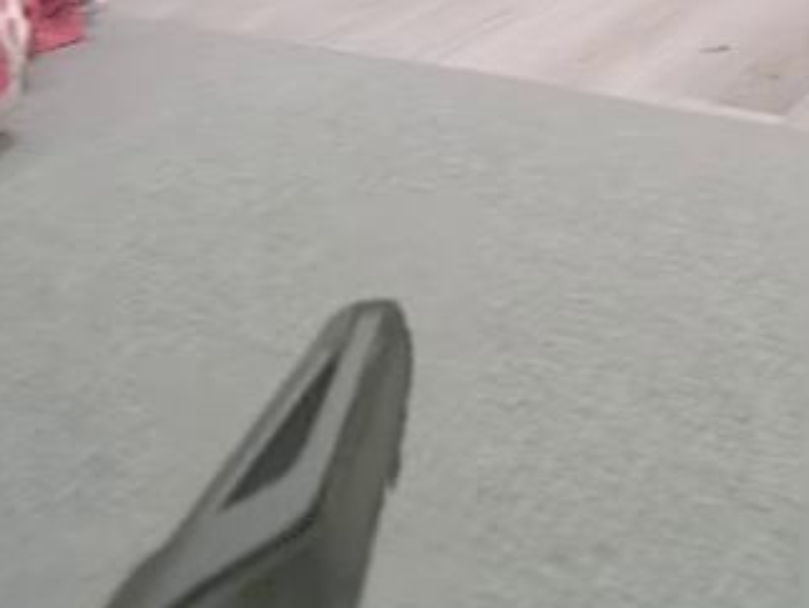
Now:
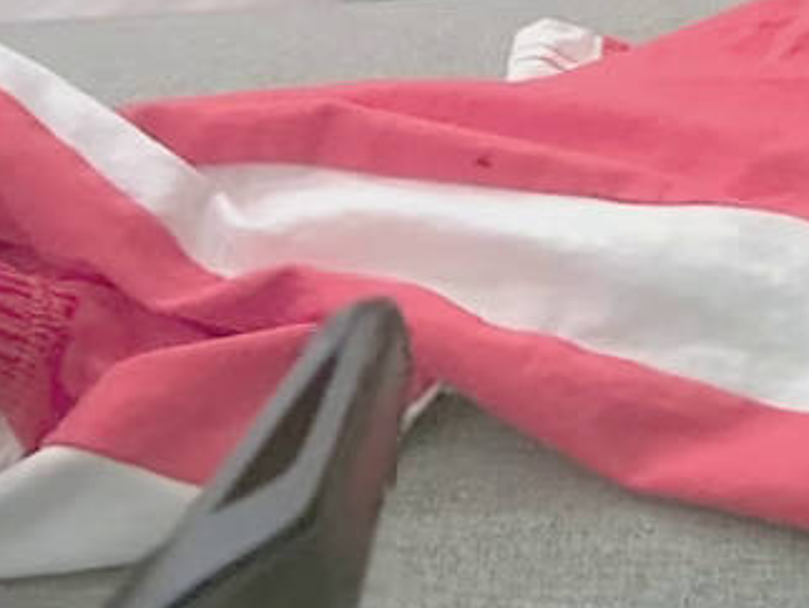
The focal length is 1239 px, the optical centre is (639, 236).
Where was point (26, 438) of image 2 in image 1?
out of view
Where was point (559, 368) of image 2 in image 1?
out of view
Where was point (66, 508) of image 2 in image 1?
out of view
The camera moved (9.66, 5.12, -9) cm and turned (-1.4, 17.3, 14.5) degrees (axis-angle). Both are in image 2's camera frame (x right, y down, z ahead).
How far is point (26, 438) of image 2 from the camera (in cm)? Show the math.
Match in image 1: out of view, so can't triangulate
Estimated depth ~ 21.5 cm
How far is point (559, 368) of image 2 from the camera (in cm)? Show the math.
Match in image 1: out of view, so can't triangulate
Estimated depth ~ 22.0 cm
